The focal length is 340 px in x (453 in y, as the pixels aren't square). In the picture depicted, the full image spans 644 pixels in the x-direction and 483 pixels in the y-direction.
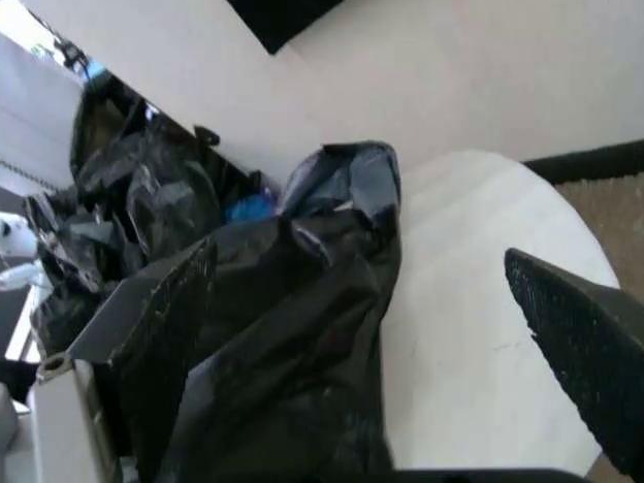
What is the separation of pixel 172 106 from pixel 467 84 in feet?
1.970

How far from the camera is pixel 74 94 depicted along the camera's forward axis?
40.76 inches

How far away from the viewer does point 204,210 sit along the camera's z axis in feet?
2.556

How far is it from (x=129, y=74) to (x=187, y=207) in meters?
0.234

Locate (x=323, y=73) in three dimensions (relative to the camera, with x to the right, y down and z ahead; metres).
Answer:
(0.001, -0.194, 0.519)

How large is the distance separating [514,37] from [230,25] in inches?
14.89

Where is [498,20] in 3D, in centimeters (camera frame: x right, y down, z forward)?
(19.3, -18.1, 36.8)

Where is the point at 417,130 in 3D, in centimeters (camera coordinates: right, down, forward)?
(15.6, -13.7, 55.6)

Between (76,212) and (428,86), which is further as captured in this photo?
(76,212)

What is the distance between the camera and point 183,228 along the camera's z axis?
749mm

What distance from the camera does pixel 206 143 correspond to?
2.718ft

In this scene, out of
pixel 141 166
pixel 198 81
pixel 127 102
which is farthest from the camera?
pixel 127 102

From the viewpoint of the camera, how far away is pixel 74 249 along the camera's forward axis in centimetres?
76.8

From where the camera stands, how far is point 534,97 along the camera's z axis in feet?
1.425

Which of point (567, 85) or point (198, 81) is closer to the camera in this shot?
point (567, 85)

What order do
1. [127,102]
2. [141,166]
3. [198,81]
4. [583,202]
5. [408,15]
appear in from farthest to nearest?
[127,102]
[141,166]
[198,81]
[583,202]
[408,15]

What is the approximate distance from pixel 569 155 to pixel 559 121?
67mm

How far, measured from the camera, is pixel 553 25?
1.161 ft

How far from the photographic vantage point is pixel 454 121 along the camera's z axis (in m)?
0.513

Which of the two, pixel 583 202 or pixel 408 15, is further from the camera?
pixel 583 202

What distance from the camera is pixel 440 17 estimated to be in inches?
15.18

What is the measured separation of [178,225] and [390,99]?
19.97 inches

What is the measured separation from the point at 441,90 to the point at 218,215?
541mm
